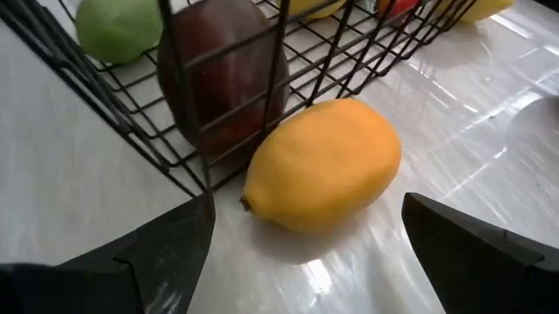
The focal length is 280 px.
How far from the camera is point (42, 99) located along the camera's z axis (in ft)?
0.662

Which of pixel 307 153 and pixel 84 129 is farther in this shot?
pixel 84 129

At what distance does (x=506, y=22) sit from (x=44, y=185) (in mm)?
388

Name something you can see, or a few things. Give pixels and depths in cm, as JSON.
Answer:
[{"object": "maroon fruit", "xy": [218, 78], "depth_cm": 11.5}, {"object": "yellow lemon", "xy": [323, 166], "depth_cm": 11.3}]

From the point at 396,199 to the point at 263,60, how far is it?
0.336ft

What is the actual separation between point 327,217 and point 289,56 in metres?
0.154

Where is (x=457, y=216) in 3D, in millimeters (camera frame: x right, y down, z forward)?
(52, 17, 84)

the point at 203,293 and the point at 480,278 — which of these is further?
the point at 203,293

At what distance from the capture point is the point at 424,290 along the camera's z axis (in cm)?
13.1

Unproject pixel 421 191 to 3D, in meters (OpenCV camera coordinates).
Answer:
(0.079, 0.019, 0.161)

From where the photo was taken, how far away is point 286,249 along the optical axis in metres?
0.141

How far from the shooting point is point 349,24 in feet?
0.807

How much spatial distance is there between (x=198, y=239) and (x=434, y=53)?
0.240 m

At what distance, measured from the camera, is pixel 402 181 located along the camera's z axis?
16.4 cm

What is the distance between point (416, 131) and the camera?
7.38 inches

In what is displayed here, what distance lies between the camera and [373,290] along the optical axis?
0.131 metres

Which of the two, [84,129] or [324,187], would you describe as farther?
[84,129]

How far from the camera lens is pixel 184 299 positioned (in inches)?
3.25
